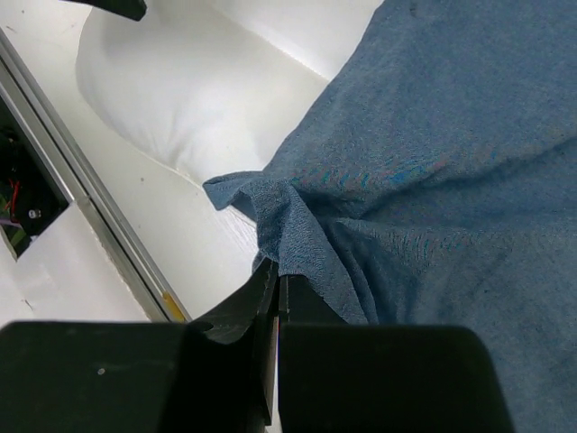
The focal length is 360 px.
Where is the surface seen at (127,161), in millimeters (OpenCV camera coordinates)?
(-186, -58, 386)

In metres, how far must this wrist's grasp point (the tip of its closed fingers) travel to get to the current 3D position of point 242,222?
0.209

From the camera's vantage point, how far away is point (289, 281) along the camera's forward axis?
0.108 metres

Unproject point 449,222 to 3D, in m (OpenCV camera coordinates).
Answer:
(0.078, 0.004, 0.180)

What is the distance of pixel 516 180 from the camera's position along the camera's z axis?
17.6 cm

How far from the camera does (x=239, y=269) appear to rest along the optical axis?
0.360m

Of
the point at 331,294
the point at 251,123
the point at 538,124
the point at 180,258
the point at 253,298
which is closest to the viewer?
the point at 253,298

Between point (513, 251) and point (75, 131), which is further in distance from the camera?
point (75, 131)

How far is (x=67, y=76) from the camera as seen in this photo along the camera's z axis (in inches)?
15.72

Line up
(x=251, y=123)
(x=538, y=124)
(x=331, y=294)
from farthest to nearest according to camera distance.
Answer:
(x=251, y=123)
(x=538, y=124)
(x=331, y=294)

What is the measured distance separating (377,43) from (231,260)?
248 millimetres

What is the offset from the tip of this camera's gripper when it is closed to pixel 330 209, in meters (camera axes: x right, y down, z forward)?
(0.022, -0.021, 0.021)

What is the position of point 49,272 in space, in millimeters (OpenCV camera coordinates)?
(-302, 72, 427)

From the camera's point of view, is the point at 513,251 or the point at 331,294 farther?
the point at 513,251

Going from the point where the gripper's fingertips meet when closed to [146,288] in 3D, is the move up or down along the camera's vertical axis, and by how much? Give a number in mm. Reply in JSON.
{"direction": "down", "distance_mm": 64}

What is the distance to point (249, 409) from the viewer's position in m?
0.065

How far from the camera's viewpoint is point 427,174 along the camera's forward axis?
0.169m

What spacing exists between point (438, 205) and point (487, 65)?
0.240 feet

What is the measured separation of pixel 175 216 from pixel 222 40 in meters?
0.198

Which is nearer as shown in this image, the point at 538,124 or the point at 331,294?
the point at 331,294

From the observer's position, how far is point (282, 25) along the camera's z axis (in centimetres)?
23.1

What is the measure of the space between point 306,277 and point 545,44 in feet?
0.555

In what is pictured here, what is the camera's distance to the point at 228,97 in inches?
9.04

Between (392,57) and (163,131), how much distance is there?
158 millimetres

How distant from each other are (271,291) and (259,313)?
0.051 ft

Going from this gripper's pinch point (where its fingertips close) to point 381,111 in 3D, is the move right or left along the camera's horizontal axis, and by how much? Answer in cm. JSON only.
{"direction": "right", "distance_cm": 4.7}

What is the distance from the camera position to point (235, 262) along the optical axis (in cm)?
36.0
